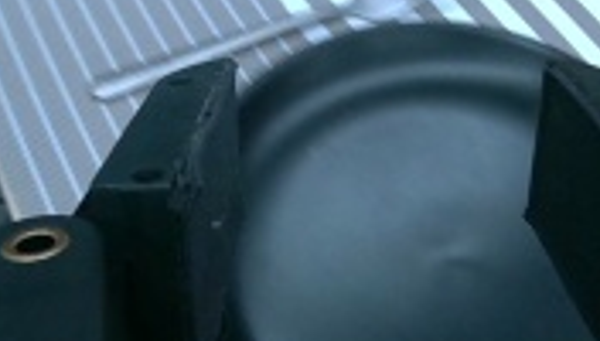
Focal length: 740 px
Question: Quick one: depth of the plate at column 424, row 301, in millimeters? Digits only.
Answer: 284

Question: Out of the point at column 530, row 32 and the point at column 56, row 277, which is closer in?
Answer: point at column 56, row 277

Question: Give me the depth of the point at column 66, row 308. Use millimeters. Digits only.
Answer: 65

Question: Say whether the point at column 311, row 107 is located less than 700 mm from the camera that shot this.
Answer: yes

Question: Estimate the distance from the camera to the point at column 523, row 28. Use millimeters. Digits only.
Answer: 362

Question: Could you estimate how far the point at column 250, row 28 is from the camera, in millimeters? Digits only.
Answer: 360

